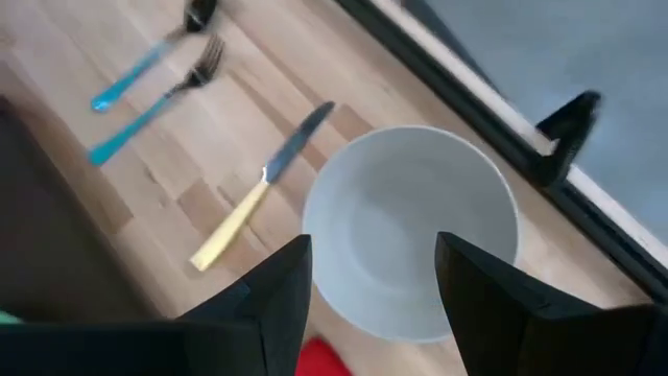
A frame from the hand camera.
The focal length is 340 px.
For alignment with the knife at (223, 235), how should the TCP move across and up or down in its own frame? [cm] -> left 12.4 centimeters and down 10.2 centimeters
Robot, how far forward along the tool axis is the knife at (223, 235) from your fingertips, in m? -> about 0.196 meters
